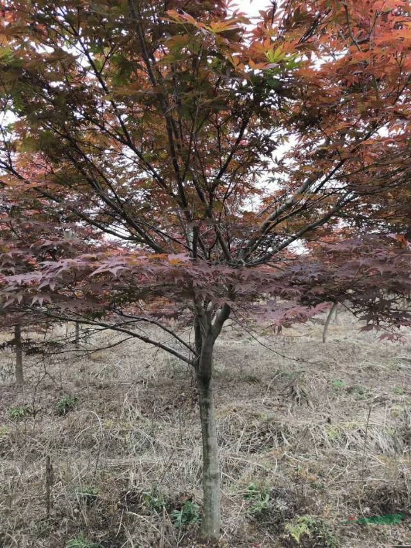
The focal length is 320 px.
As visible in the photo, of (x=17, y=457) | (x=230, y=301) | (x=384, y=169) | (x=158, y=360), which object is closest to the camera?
(x=230, y=301)

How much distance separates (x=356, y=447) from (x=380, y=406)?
1.13m

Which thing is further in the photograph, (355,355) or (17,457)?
(355,355)

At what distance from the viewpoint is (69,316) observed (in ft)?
7.84

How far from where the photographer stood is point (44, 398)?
16.8 ft

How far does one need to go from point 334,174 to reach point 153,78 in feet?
4.23

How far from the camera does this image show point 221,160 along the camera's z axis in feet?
7.86

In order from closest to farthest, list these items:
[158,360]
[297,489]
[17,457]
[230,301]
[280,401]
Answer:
[230,301]
[297,489]
[17,457]
[280,401]
[158,360]

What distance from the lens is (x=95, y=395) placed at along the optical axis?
5.19 meters

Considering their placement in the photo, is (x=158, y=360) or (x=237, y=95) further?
(x=158, y=360)

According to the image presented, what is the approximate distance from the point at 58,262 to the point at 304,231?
5.26 feet

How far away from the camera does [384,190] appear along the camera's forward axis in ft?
6.41

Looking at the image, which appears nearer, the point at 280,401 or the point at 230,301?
the point at 230,301

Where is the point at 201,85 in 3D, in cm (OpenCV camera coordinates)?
(-2, -89, 154)

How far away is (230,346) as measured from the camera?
26.6 ft

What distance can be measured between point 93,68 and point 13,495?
3358mm

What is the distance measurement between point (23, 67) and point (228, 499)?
353 cm

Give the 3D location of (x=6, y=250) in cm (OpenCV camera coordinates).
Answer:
(-142, -17, 231)

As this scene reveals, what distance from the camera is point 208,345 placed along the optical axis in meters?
2.42

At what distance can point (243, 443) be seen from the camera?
376 centimetres

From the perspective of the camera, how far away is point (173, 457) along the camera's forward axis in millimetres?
3418

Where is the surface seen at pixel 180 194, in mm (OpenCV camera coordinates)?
(-158, -493, 2016)

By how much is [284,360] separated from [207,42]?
20.3 feet
